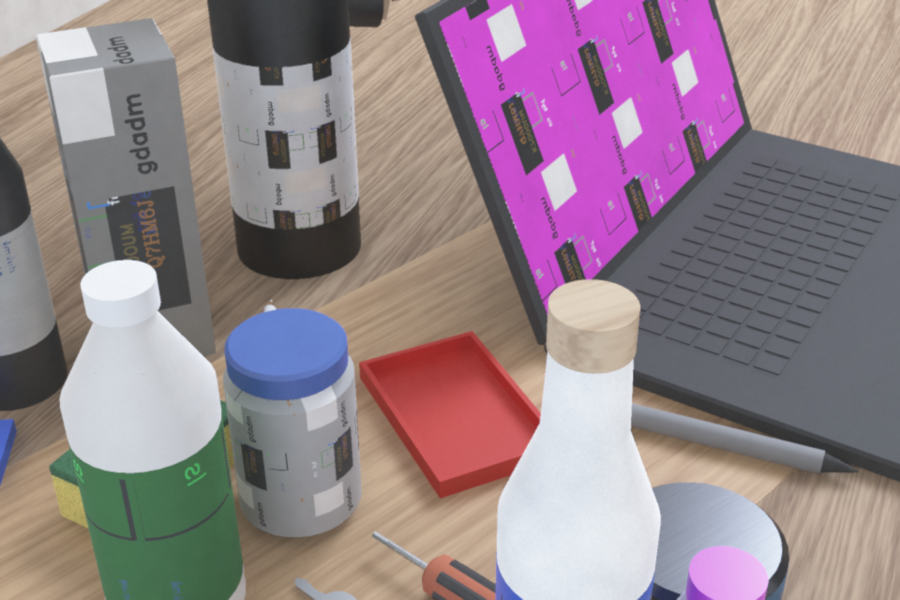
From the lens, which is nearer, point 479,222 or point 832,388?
point 832,388

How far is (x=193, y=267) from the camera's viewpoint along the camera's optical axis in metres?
0.73

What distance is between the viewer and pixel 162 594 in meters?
0.55

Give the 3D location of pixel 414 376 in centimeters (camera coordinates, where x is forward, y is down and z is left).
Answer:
(74.2, 4.6, 2.1)

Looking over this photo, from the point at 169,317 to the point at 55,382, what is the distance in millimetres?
77

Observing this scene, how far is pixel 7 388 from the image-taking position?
713 millimetres

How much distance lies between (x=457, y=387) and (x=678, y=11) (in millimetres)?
363

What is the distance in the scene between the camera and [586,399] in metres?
0.41

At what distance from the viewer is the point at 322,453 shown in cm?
60.1

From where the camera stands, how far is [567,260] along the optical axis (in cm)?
77.8

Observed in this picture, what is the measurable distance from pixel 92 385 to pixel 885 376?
461mm

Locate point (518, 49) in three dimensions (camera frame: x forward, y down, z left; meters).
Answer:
(0.752, -0.154, -0.042)

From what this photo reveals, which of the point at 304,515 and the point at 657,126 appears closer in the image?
the point at 304,515

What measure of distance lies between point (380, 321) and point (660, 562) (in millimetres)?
287

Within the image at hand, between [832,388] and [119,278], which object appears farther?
[832,388]

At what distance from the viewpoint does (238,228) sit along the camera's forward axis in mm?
839

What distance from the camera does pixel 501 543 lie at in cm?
45.1

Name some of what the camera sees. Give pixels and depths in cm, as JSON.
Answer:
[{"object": "box", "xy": [129, 160], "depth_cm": 67.8}, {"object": "jar", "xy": [292, 422], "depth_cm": 58.4}]
